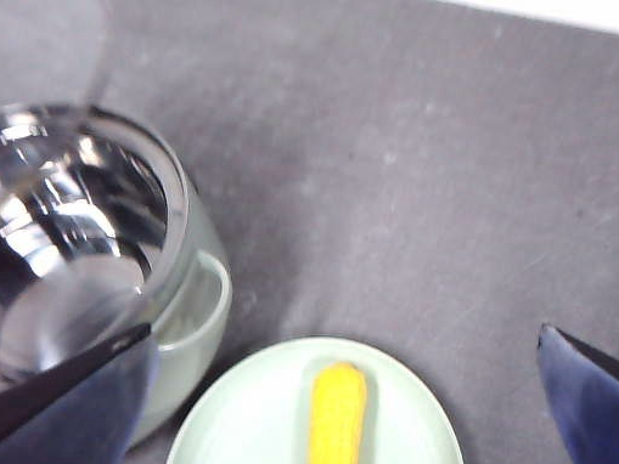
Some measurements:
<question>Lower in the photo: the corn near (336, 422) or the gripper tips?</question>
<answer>The corn near (336, 422).</answer>
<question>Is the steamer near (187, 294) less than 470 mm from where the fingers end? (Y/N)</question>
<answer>Y.</answer>
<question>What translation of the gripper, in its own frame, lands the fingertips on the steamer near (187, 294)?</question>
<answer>Left by 99 mm, then down by 87 mm, then forward by 187 mm.</answer>
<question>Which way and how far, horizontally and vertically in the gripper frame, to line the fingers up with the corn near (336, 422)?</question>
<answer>Left by 8 mm, then down by 179 mm.</answer>
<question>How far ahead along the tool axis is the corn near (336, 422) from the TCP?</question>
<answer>180 mm.</answer>
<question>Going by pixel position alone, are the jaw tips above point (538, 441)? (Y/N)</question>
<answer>Y.</answer>
